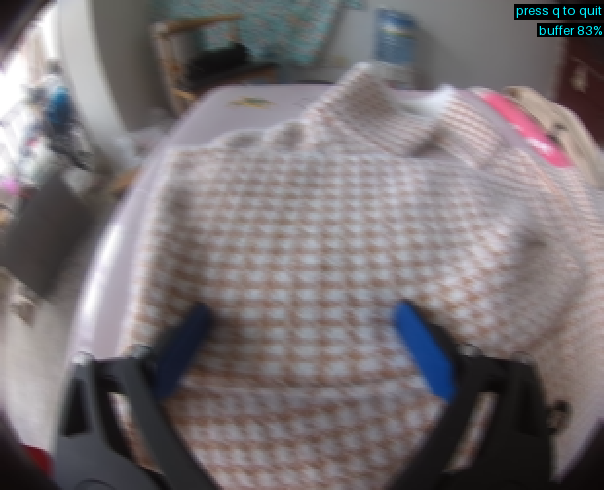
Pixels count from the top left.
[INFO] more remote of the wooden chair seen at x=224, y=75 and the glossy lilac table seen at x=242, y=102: The wooden chair.
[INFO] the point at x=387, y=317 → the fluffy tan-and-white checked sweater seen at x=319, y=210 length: 7.8 cm.
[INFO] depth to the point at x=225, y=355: 9.9 cm.
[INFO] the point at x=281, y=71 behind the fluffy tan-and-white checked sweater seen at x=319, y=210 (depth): 103.2 cm.
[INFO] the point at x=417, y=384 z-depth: 8.5 cm.
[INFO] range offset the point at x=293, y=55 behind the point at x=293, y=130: 92.7 cm.
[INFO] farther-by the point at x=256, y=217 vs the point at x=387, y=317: 3.5 cm.
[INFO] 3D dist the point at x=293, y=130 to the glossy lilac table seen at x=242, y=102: 17.1 cm.
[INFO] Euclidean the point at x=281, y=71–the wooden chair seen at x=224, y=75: 67.2 cm.
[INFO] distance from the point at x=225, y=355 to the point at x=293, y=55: 159.9 cm.
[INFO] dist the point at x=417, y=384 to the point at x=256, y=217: 13.2 cm.
